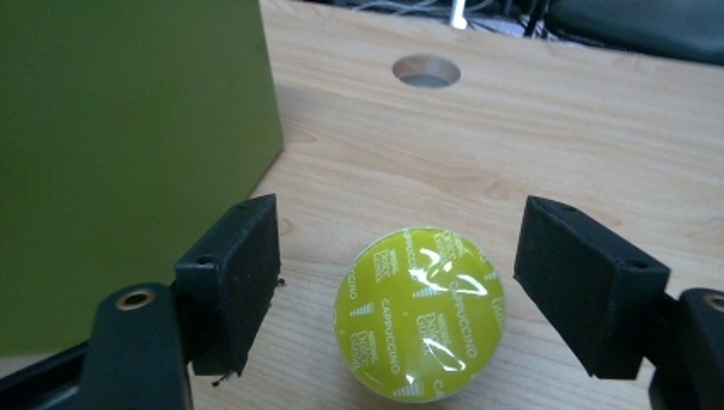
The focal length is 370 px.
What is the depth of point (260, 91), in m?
0.17
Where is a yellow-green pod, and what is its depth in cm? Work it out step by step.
Pixel: (419, 311)
Edge pixels: (356, 377), (480, 252)
Apparent size = √((480 - 356)² + (377 - 252)²) = 176 px
Actual size ≈ 5.4 cm
Depth = focal length · actual size / apparent size = 370 · 5.4 / 176 = 11.4 cm
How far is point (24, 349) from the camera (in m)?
0.09
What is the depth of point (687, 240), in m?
0.17
